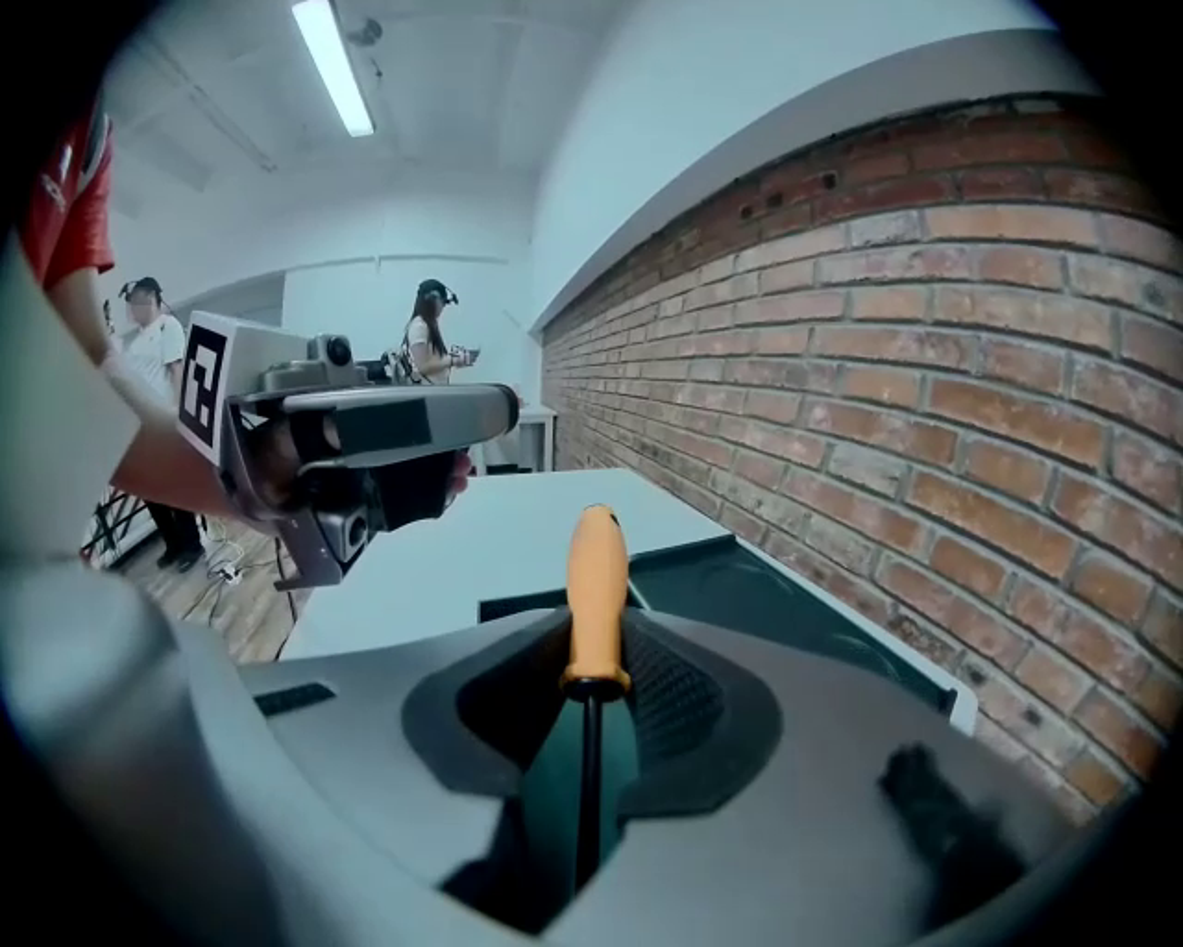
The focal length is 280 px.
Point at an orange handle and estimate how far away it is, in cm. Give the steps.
Position in the image: (597, 563)
Edge pixels: (568, 597), (625, 597)
Size in pixels = 625 − 568 = 57 px
Real size ≈ 2.4 cm
Depth = focal length × real size / size in pixels = 280 × 2.4 / 57 = 11.8 cm
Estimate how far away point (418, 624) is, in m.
0.24
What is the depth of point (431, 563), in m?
0.33
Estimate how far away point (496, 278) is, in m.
2.23
